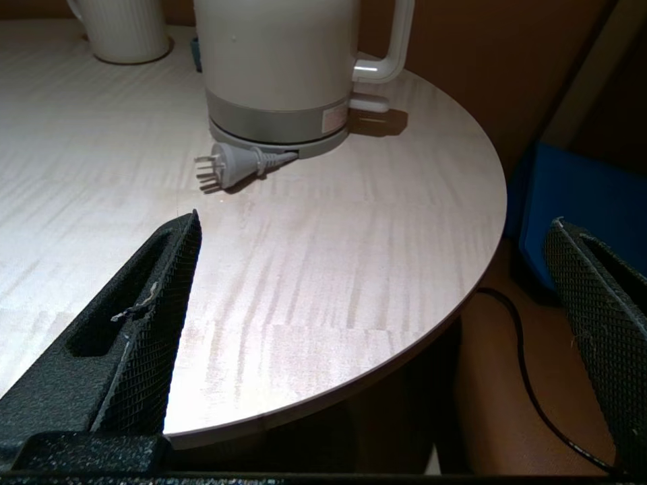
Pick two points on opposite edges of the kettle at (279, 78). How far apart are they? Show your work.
Actual size ≈ 16.8 cm
Edges: (205, 78), (393, 78)
Apparent size = 393 - 205 = 188 px
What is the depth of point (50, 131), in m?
0.415
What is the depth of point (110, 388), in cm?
6.8
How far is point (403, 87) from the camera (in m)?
0.537
